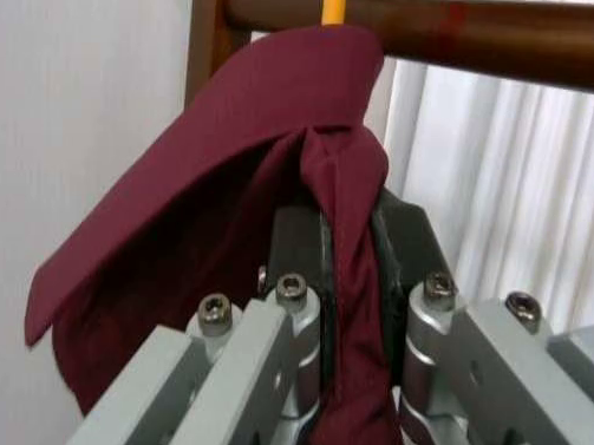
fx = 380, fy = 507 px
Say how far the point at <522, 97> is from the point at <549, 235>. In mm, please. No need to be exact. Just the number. 126
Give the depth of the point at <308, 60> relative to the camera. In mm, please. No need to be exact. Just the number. 125
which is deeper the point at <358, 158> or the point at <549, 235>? point at <549, 235>
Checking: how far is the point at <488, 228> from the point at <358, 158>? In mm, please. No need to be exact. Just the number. 433
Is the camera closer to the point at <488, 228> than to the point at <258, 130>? no
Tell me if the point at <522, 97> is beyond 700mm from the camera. no
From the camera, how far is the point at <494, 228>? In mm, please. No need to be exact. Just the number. 475
